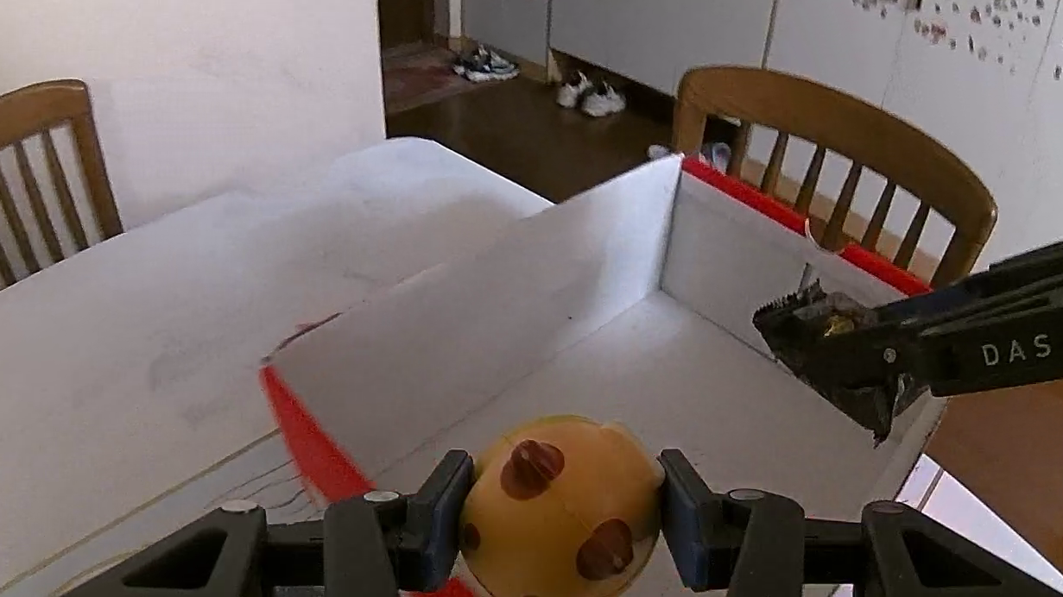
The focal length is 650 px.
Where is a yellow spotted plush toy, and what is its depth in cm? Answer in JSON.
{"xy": [562, 509], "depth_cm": 10.9}
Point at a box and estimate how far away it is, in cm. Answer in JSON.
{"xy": [610, 306], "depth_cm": 42.0}
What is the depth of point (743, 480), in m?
0.338
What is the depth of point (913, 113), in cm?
159.3
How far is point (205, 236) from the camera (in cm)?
48.2
